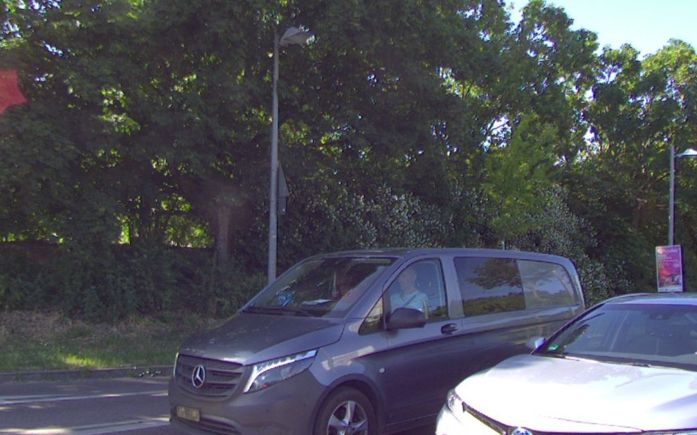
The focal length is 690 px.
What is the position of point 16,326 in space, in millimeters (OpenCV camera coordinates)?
(-6407, 2002, 12589)

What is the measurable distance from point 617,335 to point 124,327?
10.4 meters

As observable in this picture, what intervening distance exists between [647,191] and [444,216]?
11.0 metres

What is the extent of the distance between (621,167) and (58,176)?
27.0 meters

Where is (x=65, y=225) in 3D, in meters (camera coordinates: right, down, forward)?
(-5.42, 0.13, 12.74)

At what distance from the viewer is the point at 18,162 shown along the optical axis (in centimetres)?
1138

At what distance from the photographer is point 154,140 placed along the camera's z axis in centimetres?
1372

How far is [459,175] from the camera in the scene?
26.2m

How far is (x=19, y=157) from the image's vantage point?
1140 centimetres

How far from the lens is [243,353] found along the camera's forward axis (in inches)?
215

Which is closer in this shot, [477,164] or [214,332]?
[214,332]

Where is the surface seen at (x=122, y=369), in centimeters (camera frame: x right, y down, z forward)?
(-366, 236, 1067)

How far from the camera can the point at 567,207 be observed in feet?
94.4

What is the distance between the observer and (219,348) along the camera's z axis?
5628 millimetres

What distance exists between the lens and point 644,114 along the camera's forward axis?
1160 inches

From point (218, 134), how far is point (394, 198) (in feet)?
29.5

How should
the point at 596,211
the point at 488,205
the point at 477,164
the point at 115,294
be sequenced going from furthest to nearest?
1. the point at 596,211
2. the point at 477,164
3. the point at 488,205
4. the point at 115,294

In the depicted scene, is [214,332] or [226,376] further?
[214,332]

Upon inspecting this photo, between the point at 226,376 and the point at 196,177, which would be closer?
the point at 226,376

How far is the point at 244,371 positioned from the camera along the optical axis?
540 cm

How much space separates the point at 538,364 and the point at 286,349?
190 centimetres

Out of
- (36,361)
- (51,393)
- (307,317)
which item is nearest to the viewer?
(307,317)

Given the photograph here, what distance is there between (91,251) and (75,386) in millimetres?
4390
